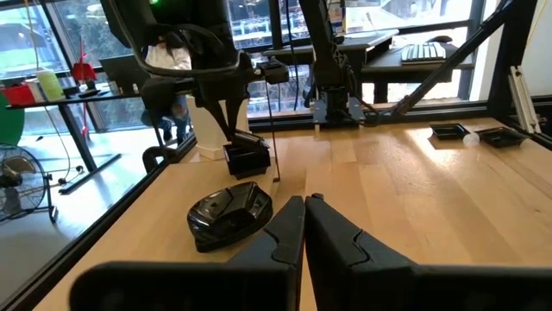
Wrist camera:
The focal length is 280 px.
Query: From the camera's point of view, is the table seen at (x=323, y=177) or the wavy plate farther away?
Result: The table
Query: how long the wavy plate in real life
In centimeters, please.
Result: 10.5 cm
